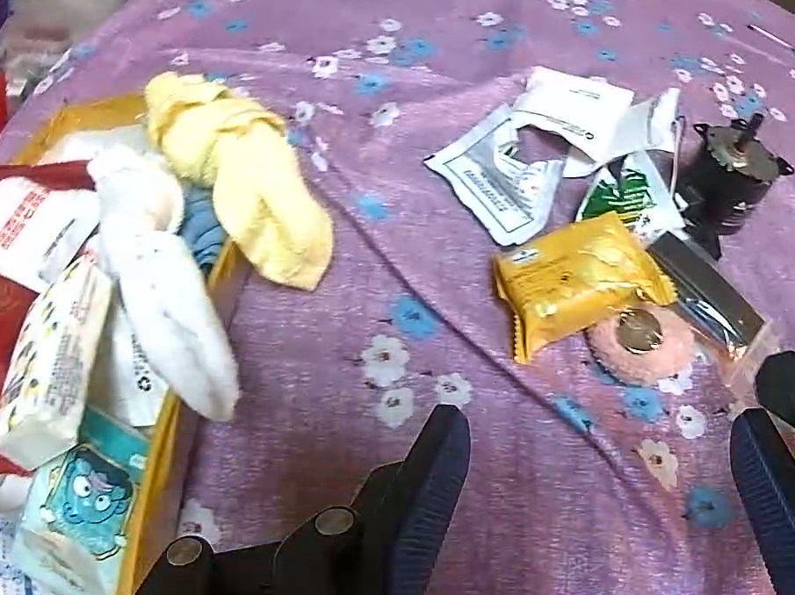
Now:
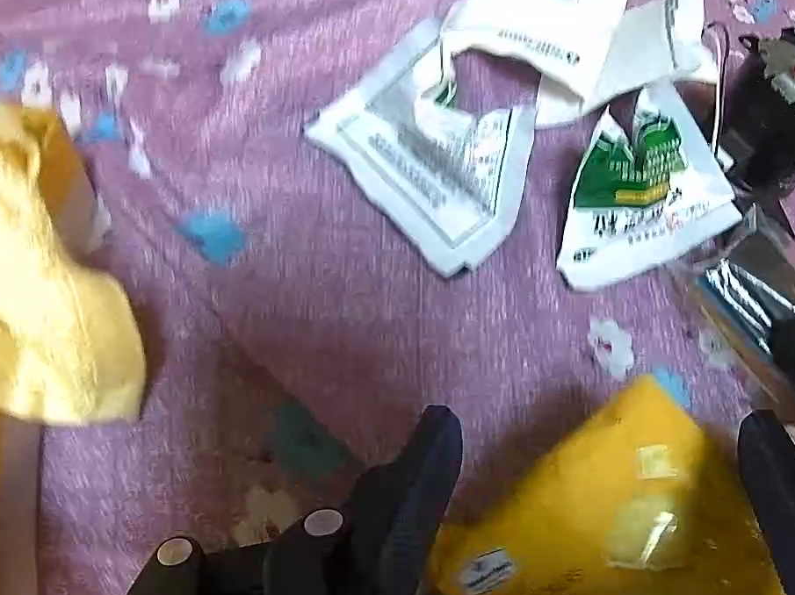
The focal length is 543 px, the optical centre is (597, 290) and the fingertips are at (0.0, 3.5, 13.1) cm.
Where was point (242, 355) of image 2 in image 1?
[382, 270]
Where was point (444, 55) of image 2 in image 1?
[512, 128]
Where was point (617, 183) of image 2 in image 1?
[607, 208]
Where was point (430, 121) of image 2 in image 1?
[502, 164]
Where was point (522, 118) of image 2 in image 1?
[554, 166]
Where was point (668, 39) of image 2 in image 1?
[647, 126]
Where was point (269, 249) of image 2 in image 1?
[402, 220]
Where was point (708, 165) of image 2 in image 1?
[668, 204]
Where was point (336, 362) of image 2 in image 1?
[436, 279]
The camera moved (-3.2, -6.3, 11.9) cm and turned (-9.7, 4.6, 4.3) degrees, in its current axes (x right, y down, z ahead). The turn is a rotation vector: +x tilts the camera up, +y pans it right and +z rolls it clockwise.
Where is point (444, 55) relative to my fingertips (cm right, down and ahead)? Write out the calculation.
Same point in image 1: (512, 128)
Lens distortion: too large to triangulate
Depth ~ 16.5 cm
Right of the camera ~ -5.1 cm
Down from the camera ~ -7.9 cm
Offset = (right, down, depth) - fingertips = (-5.1, -7.9, 16.5) - (0.0, 3.5, 13.1) = (-5.1, -11.4, 3.4) cm
Between the fingers? no
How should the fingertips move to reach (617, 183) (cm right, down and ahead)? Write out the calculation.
Same point in image 1: (607, 208)
Lens distortion: small
Corrected for the turn = (607, 208) rotated by (9.7, -4.6, -4.3) degrees = (553, 111)
Parallax in y = 111 - 183 = -72 px
Pixels from centre = 111 - 290 = -179 px
Depth = (focal length * move down - pixels from centre * move ahead) / parallax = (543 * (-6.3) - (-179) * 11.9) / (-72) = (-3420.9 - (-2130.1)) / (-72) = -1290.8 / (-72) = 17.9 cm
Right of the camera = (x - centre x) * depth / focal length = (617 - 597) * 17.9 / 543 = 0.7 cm
Down from the camera = (y - centre y) * depth / focal length = (183 - 290) * 17.9 / 543 = -3.5 cm
Offset = (right, down, depth) - fingertips = (0.7, -3.5, 17.9) - (0.0, 3.5, 13.1) = (0.7, -7.0, 4.8) cm
Between the fingers? no
